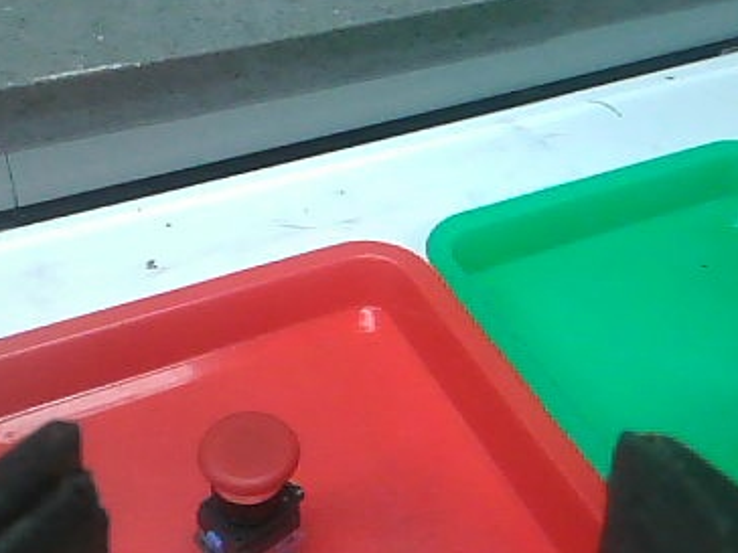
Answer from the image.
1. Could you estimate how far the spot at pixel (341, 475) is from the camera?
18.1 inches
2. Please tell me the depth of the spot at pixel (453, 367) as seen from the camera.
19.4 inches
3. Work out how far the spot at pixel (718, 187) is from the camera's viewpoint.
24.9 inches
